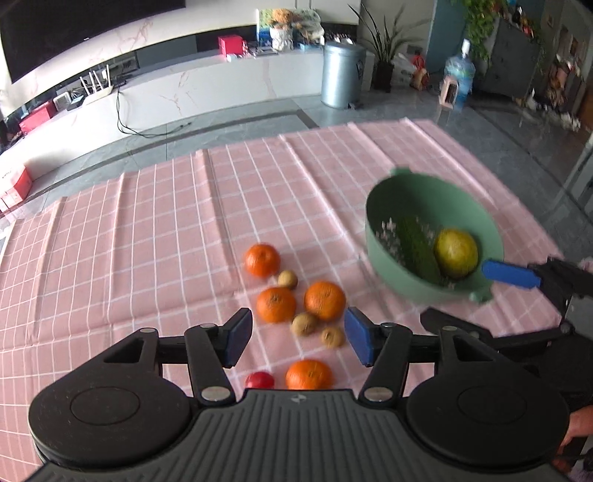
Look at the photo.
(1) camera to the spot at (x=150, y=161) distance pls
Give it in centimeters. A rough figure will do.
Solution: Looking through the camera, the spot at (x=150, y=161) is about 119 centimeters away.
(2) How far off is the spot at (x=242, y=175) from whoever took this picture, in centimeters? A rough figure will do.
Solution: Measured from the camera, the spot at (x=242, y=175) is 47 centimeters away.
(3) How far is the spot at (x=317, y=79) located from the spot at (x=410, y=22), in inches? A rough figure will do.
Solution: Measured point to point, the spot at (x=317, y=79) and the spot at (x=410, y=22) are 42 inches apart.
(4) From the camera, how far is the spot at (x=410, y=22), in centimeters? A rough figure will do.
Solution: The z-distance from the camera to the spot at (x=410, y=22) is 153 centimeters.
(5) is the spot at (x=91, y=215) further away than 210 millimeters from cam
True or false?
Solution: True
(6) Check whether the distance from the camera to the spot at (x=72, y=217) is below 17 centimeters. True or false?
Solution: False
